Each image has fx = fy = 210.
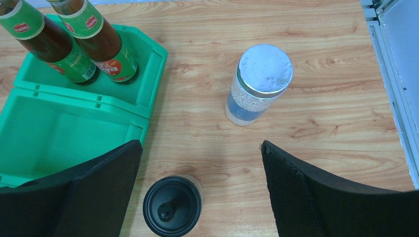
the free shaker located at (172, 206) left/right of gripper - Left.
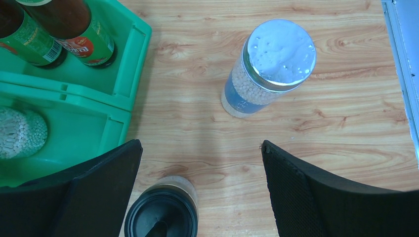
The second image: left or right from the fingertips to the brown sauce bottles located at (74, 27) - Left.
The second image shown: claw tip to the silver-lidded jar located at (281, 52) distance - 96mm.
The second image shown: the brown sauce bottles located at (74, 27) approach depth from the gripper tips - 127mm.
